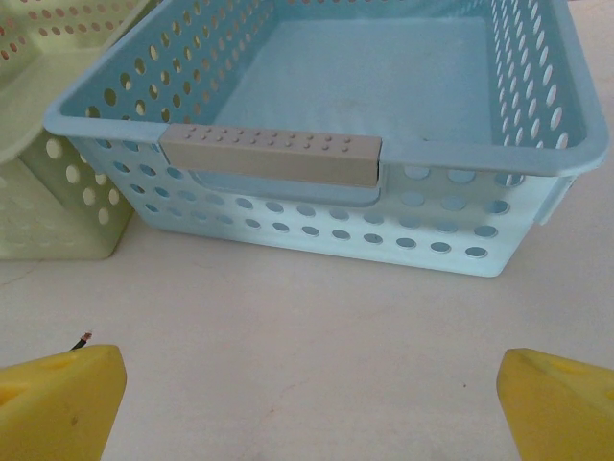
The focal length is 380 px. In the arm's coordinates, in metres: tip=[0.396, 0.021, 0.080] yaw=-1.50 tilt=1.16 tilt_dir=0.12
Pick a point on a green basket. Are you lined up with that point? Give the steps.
Green basket: at (62, 211)
Spot straight below the gripper: (329, 428)
Offset right in the picture ≈ -0.120 m
Offset up in the picture ≈ 0.086 m
Picture right, in the arm's axes = (cos(yaw), sin(yaw)) = (cos(-1.50), sin(-1.50)) = (0.071, -0.997)
Picture up, in the arm's axes = (-sin(yaw), cos(yaw)) = (0.997, 0.071)
Move = offset right * picture right + offset up * picture up = -0.120 * (0.071, -0.997) + 0.086 * (0.997, 0.071) = (0.077, 0.126) m
New position = tip + move = (0.396, 0.021) + (0.077, 0.126) = (0.473, 0.147) m
Distance to move = sqrt(0.077^2 + 0.126^2) = 0.148 m
Lined up (within 0.02 m)? 0.148 >= 0.02, so no
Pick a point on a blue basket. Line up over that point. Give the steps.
Blue basket: at (472, 90)
Spot straight below the gripper: (329, 428)
Offset right in the picture ≈ 0.107 m
Offset up in the picture ≈ 0.207 m
Picture right, in the arm's axes = (cos(yaw), sin(yaw)) = (cos(-1.50), sin(-1.50)) = (0.071, -0.997)
Picture up, in the arm's axes = (-sin(yaw), cos(yaw)) = (0.997, 0.071)
Move = offset right * picture right + offset up * picture up = 0.107 * (0.071, -0.997) + 0.207 * (0.997, 0.071) = (0.214, -0.092) m
New position = tip + move = (0.396, 0.021) + (0.214, -0.092) = (0.610, -0.071) m
Distance to move = sqrt(0.214^2 + (-0.092)^2) = 0.233 m
Lined up to begin with (within 0.02 m)? 0.233 >= 0.02, so no
